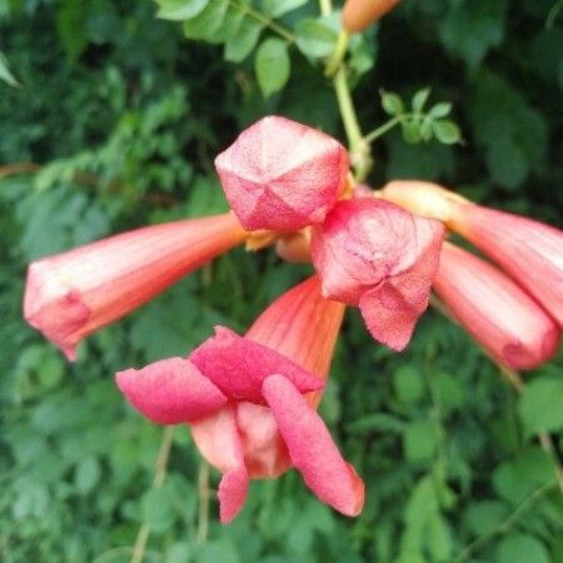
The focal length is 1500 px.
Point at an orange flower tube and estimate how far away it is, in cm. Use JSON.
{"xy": [119, 275], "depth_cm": 31.3}
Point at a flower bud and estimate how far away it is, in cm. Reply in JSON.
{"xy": [378, 264], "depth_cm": 27.6}
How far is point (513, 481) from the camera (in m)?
0.436
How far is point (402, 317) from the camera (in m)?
0.278
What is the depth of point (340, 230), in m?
0.285
